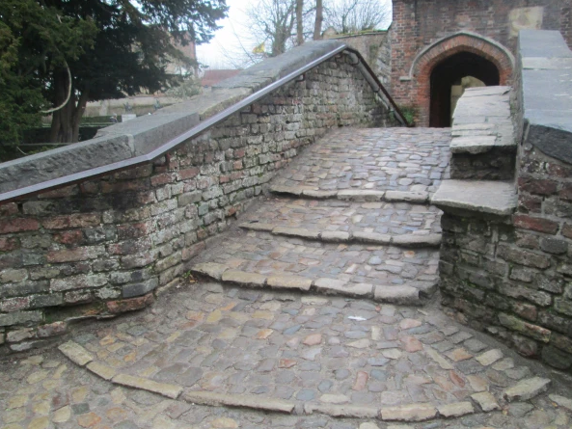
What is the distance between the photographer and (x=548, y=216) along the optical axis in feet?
9.20

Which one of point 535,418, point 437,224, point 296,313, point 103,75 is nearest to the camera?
point 535,418

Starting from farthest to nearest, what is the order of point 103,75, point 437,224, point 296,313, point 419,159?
point 103,75 > point 419,159 > point 437,224 > point 296,313

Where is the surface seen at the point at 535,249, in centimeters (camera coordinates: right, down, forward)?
(149, 21, 289)

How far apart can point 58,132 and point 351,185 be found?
790 centimetres

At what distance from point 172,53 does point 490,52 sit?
27.8 feet

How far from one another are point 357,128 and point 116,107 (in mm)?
15707

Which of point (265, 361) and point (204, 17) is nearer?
point (265, 361)

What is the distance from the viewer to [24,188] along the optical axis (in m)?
3.35

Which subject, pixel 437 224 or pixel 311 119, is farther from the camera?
pixel 311 119

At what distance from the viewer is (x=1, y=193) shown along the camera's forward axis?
3325 millimetres

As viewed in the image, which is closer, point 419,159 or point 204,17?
point 419,159

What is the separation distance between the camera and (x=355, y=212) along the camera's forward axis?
198 inches

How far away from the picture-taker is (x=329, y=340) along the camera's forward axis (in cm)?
328

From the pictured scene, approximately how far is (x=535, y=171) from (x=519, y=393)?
128 cm

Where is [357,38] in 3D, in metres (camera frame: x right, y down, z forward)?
(2.29, -5.64, 15.93)

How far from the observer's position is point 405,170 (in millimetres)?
5813

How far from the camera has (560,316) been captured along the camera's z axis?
2795mm

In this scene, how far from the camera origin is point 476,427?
2551mm

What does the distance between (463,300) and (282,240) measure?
6.19ft

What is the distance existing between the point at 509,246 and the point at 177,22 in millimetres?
10103

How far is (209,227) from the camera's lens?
470 cm

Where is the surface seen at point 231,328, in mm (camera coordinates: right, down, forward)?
(-396, 824, 3580)
